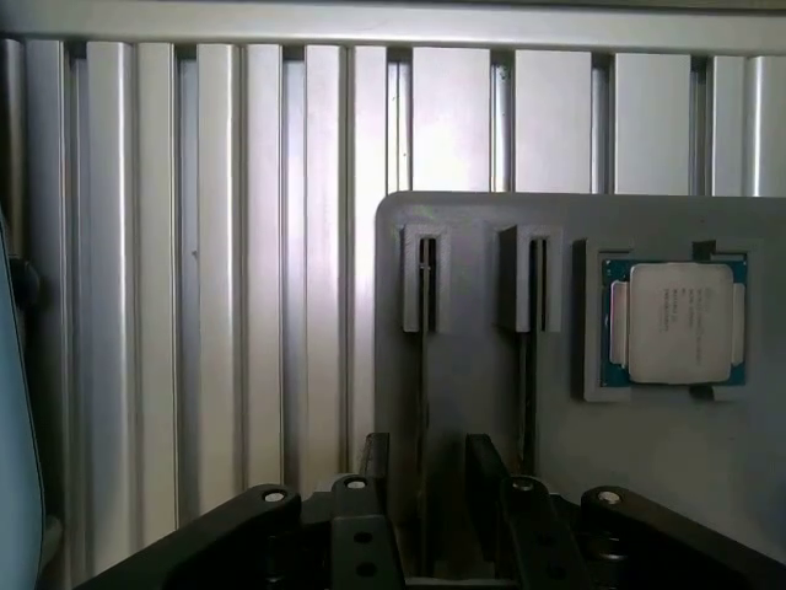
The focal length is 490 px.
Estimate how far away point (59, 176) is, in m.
0.180
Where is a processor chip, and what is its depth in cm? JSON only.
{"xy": [676, 314], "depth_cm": 16.8}
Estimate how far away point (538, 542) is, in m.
0.082
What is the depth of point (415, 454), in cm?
18.0
